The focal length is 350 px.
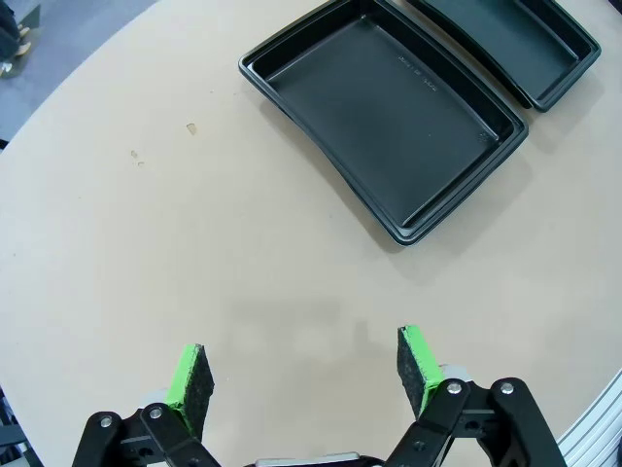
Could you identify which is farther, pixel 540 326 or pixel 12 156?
pixel 12 156

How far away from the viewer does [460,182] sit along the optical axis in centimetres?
23.7

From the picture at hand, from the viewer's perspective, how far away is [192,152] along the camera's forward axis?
27.2 cm

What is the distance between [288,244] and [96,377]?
0.208 metres

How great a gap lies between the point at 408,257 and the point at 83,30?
1.588 meters

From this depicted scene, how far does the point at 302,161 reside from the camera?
262 mm

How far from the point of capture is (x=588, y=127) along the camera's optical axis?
0.801 feet

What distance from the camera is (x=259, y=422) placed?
0.776 ft

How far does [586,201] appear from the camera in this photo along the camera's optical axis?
0.236 metres

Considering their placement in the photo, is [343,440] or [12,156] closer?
[343,440]

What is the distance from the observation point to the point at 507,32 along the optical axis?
0.262 metres

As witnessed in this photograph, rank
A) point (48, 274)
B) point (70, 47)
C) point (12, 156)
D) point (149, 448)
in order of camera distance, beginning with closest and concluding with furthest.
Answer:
point (149, 448) < point (48, 274) < point (12, 156) < point (70, 47)

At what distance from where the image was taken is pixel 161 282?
259mm

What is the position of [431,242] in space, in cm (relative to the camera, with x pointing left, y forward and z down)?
(-8.7, 24.5, 0.3)

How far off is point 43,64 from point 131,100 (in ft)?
4.638

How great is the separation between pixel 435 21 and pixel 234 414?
36.1 cm

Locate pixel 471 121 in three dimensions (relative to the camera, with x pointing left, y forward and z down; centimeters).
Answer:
(-13.0, 25.3, -9.4)

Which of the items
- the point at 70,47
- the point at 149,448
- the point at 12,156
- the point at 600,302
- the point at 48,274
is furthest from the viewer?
the point at 70,47

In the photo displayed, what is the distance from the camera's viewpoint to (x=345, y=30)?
27.3 cm

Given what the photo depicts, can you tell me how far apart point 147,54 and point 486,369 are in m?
0.416

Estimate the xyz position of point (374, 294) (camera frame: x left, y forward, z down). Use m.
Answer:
(-0.045, 0.243, 0.040)

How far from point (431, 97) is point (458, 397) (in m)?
0.240
